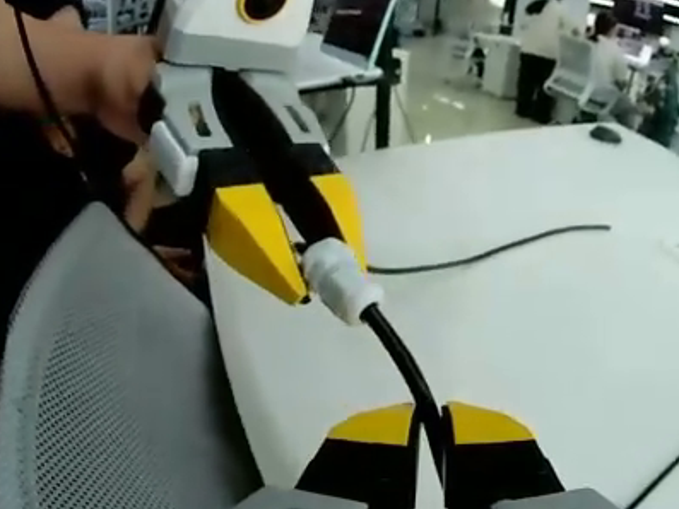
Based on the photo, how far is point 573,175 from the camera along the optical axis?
56.7 centimetres

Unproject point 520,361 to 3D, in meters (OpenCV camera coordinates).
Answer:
(0.156, 0.098, 0.283)

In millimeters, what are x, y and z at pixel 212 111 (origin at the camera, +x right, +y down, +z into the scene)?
(-59, -61, 146)

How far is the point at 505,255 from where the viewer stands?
1.306 feet

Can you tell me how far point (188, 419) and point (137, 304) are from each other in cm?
9.9

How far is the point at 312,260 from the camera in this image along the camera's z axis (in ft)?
0.424

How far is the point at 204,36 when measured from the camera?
14.3 centimetres

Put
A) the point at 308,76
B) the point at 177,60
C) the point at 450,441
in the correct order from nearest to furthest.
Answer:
the point at 450,441 < the point at 177,60 < the point at 308,76

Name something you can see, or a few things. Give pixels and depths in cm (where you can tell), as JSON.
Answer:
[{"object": "gland", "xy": [342, 282], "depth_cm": 12.1}, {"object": "cable", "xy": [402, 362]}]

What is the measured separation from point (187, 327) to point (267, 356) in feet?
0.270

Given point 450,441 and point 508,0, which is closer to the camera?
point 450,441

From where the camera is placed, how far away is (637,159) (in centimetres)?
63.7

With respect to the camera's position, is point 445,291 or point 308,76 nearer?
point 445,291

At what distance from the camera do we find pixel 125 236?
0.282 m

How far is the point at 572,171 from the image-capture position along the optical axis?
0.577 m

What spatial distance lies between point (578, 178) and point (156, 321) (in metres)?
0.685

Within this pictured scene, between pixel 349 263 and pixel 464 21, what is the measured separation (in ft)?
19.154

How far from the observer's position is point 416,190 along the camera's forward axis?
52.9 cm
